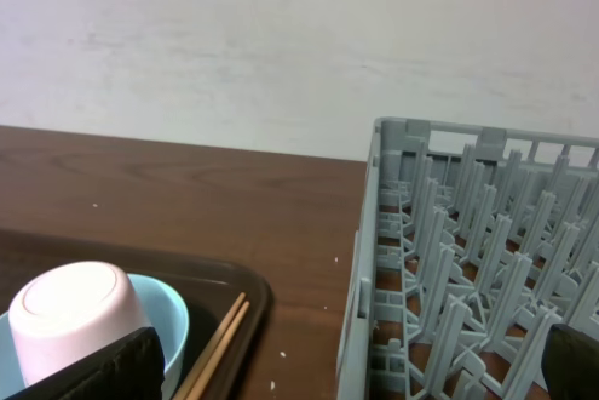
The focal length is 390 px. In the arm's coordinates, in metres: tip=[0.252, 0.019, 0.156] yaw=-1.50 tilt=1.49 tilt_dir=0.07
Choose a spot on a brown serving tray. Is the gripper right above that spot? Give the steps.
Brown serving tray: pixel (6, 256)
Spot straight below the gripper: below the picture
Gap right in the picture ≈ -0.311 m
Gap up in the picture ≈ 0.233 m
Picture right, in the arm's axes = (cos(yaw), sin(yaw)) = (cos(-1.50), sin(-1.50)) = (0.071, -0.997)
Picture up, in the arm's axes = (-sin(yaw), cos(yaw)) = (0.997, 0.071)
Move = gap right * picture right + gap up * picture up = -0.311 * (0.071, -0.997) + 0.233 * (0.997, 0.071) = (0.210, 0.327) m
Goal = tip + move = (0.252, 0.019) + (0.210, 0.327) = (0.462, 0.346) m
Distance to move = sqrt(0.210^2 + 0.327^2) = 0.389 m
Lined up (within 0.02 m)? 0.389 >= 0.02, so no
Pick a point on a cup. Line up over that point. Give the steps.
Cup: pixel (74, 309)
Spot straight below the gripper: below the picture
Gap right in the picture ≈ -0.138 m
Gap up in the picture ≈ 0.088 m
Picture right, in the arm's axes = (cos(yaw), sin(yaw)) = (cos(-1.50), sin(-1.50)) = (0.071, -0.997)
Picture up, in the arm's axes = (-sin(yaw), cos(yaw)) = (0.997, 0.071)
Move = gap right * picture right + gap up * picture up = -0.138 * (0.071, -0.997) + 0.088 * (0.997, 0.071) = (0.078, 0.144) m
Goal = tip + move = (0.252, 0.019) + (0.078, 0.144) = (0.330, 0.163) m
Distance to move = sqrt(0.078^2 + 0.144^2) = 0.164 m
Lined up already (within 0.02 m)? 0.164 >= 0.02, so no
